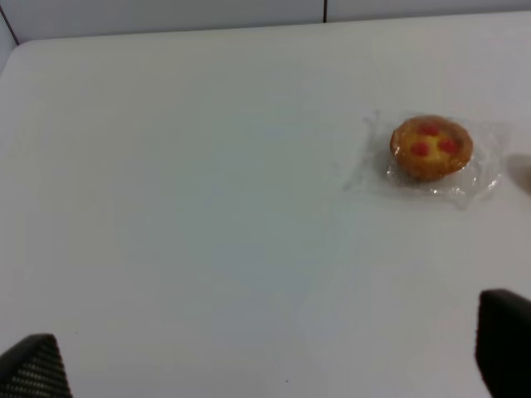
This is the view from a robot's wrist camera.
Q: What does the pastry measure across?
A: approximately 75 mm
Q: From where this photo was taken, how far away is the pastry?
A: approximately 476 mm
